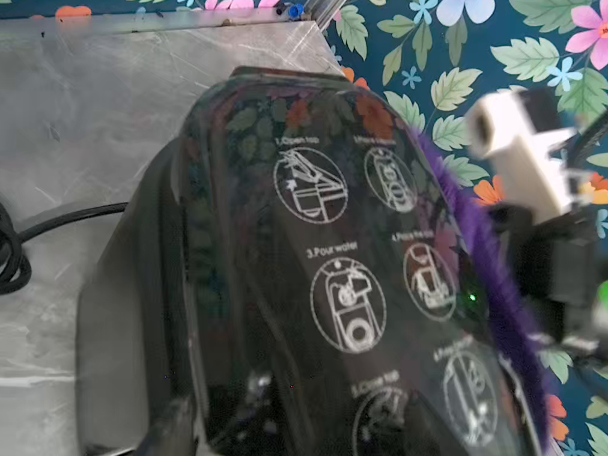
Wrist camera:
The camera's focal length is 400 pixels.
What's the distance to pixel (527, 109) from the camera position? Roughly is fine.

22cm.

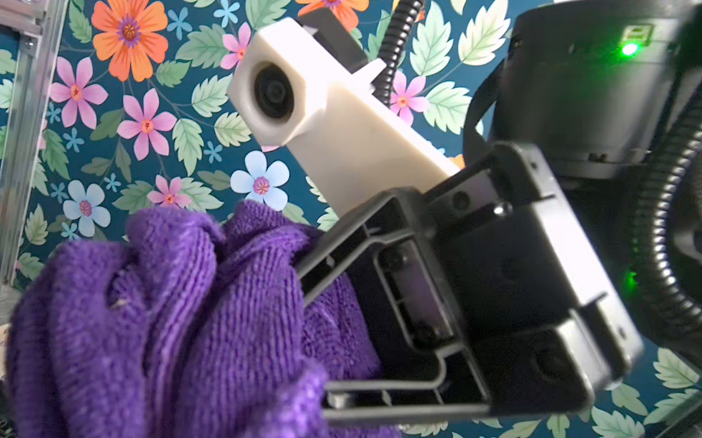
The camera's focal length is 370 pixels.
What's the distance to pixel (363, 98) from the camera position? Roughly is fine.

13cm.

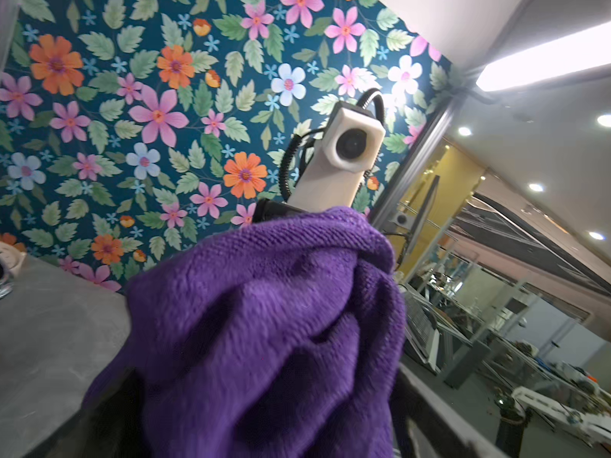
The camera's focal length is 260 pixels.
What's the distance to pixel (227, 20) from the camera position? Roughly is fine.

57cm.

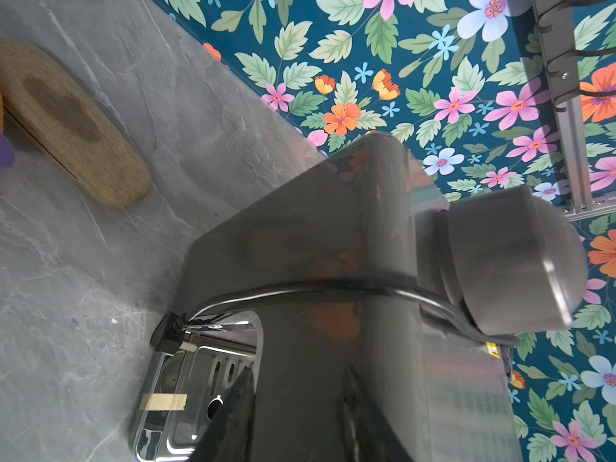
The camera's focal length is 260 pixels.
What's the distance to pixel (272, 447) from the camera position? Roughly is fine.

11cm.

